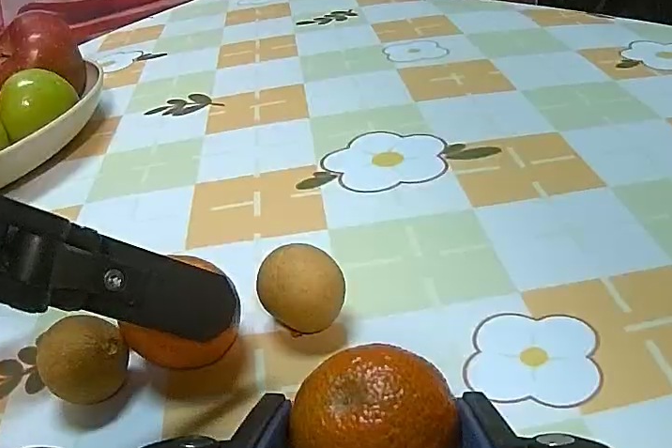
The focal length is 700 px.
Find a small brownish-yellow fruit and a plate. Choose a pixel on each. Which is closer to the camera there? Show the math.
Small brownish-yellow fruit: pixel (303, 286), depth ≈ 19.7 cm
Plate: pixel (32, 151), depth ≈ 31.3 cm
Comparison: 19.7 < 31.3
Answer: small brownish-yellow fruit
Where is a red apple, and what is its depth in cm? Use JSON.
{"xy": [37, 41], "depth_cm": 35.8}
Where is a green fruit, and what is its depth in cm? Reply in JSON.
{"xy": [32, 96], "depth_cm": 32.4}
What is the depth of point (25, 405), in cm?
19.2
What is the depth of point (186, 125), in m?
0.361
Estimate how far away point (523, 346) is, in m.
0.192
